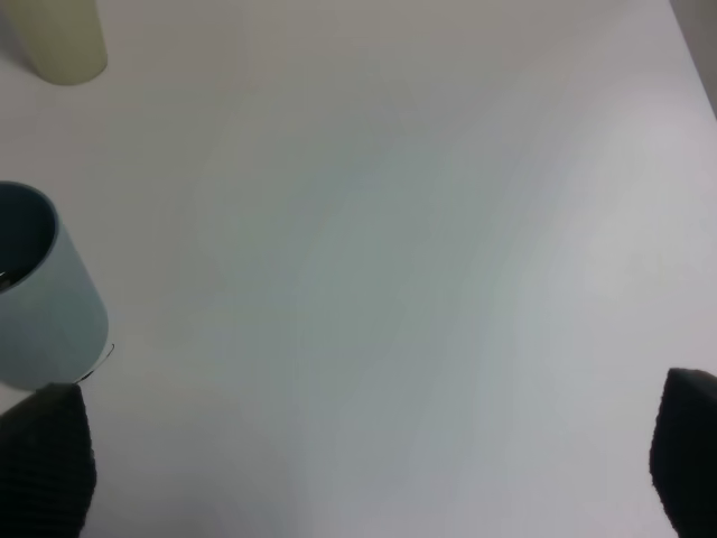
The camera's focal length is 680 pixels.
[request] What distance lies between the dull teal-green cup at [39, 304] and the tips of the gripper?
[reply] 17.9 centimetres
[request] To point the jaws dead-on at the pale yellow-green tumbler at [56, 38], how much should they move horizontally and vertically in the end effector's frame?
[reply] 17.1 centimetres left and 4.3 centimetres up
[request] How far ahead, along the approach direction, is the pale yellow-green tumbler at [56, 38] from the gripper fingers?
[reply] 33.2 centimetres
